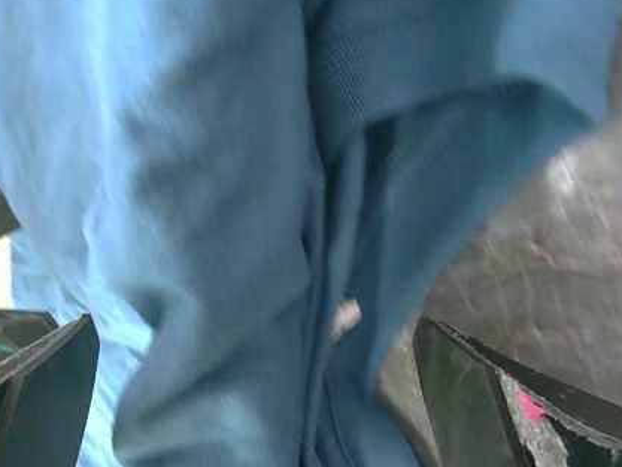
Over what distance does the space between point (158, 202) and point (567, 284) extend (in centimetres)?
8.9

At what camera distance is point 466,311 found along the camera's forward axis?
14.7 cm

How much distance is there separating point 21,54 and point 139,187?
0.333 feet

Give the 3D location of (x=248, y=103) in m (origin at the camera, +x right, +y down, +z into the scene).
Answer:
(-0.011, -0.023, 0.103)

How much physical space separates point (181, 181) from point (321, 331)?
0.058m

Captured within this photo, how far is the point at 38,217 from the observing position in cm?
18.3

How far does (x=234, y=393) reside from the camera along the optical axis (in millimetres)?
117

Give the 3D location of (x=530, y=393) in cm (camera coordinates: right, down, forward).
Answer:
(3.6, 2.6, 9.7)

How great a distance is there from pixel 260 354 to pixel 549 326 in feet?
0.216

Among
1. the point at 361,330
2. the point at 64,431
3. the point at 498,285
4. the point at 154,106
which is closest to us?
the point at 154,106

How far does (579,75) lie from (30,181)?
156mm

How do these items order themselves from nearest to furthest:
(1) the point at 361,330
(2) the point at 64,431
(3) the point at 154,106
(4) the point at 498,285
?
(3) the point at 154,106
(2) the point at 64,431
(4) the point at 498,285
(1) the point at 361,330

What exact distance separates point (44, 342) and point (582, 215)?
118 mm

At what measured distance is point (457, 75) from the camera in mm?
131

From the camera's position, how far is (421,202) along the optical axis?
0.483 feet

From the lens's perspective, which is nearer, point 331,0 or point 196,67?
point 196,67

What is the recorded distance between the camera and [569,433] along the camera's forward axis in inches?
3.20

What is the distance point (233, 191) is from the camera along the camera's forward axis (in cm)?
10.4

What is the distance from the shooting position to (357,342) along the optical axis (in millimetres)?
161

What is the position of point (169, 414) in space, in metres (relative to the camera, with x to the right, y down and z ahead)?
(-0.029, 0.036, 0.115)

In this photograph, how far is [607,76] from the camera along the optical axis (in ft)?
0.386

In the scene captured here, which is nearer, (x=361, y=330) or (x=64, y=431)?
(x=64, y=431)

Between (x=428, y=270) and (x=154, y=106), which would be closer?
(x=154, y=106)
